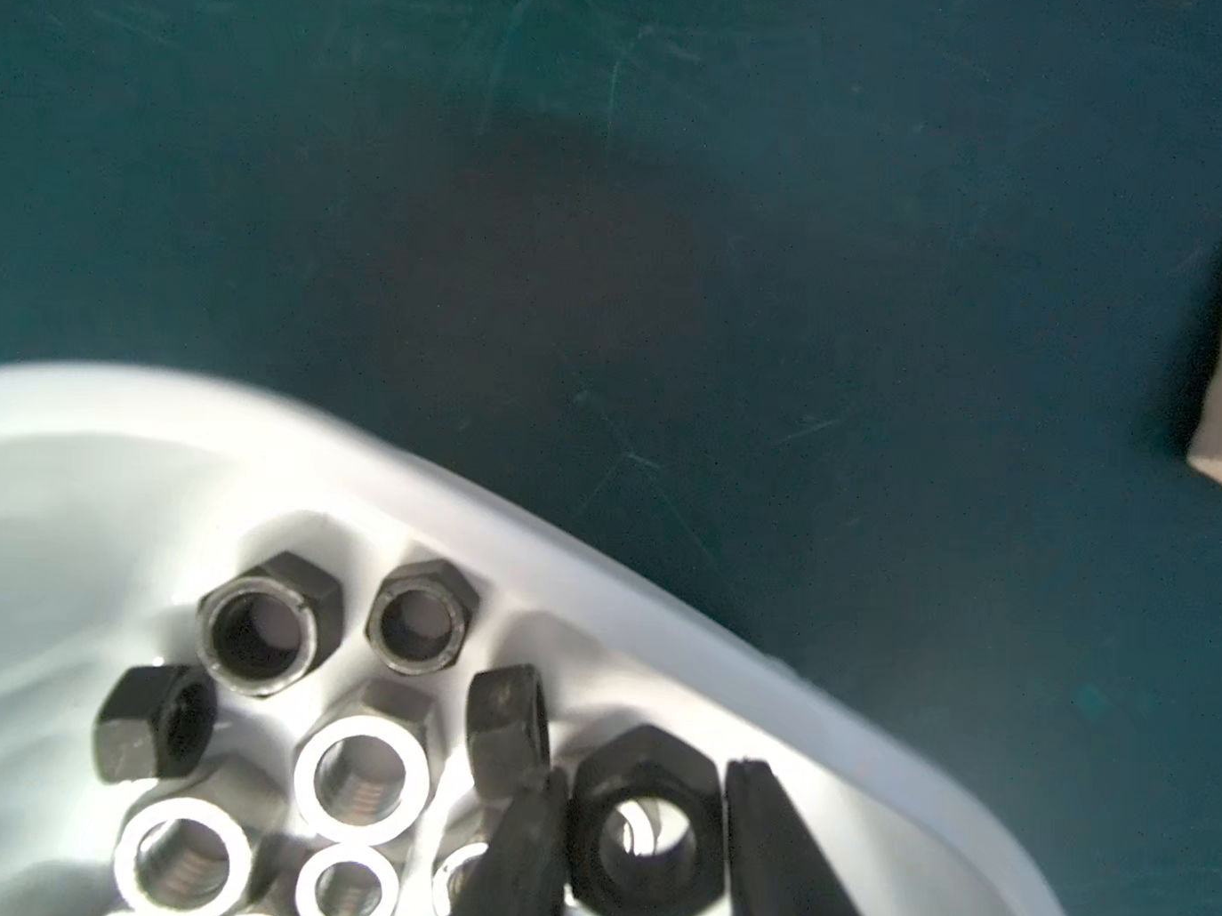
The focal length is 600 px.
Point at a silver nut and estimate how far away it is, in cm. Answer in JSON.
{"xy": [360, 771], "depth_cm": 11.8}
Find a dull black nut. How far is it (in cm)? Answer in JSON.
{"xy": [502, 704], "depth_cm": 10.7}
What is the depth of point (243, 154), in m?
0.11
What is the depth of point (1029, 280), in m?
0.13
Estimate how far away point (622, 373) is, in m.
0.12
